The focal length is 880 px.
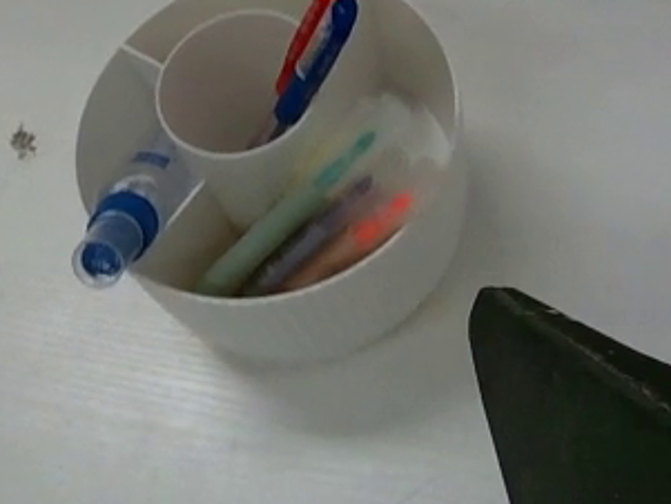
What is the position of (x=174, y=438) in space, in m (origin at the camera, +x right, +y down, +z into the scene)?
(-0.069, 0.080, 0.379)

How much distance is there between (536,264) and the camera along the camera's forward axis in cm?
38.4

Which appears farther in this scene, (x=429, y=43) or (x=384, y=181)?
(x=429, y=43)

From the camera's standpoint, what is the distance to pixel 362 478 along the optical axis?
14.16 inches

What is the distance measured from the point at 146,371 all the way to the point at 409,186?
16.4 cm

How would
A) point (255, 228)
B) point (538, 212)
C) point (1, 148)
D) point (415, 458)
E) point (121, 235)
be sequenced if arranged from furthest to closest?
point (1, 148) → point (538, 212) → point (415, 458) → point (255, 228) → point (121, 235)

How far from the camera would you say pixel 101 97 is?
1.134ft

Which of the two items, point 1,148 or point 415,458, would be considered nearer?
point 415,458

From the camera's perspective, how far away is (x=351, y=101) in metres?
0.299

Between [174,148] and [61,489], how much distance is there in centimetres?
16.4

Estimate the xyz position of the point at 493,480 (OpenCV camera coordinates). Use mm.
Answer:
(58, 86, 352)

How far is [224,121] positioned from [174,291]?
73 mm

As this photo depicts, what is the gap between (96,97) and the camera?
1.132ft

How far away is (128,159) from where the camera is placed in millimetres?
333

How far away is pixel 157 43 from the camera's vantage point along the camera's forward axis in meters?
0.355

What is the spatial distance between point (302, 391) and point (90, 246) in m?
0.132

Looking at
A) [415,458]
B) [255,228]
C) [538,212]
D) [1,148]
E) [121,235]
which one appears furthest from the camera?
[1,148]

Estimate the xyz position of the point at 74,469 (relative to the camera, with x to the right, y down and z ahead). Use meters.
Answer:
(-0.114, 0.095, 0.380)

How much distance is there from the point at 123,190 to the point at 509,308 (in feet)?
0.645

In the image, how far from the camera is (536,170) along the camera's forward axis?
1.318 ft

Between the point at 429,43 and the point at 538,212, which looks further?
the point at 538,212

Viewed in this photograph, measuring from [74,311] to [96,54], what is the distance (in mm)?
153

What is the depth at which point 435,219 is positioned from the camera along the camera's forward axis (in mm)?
318
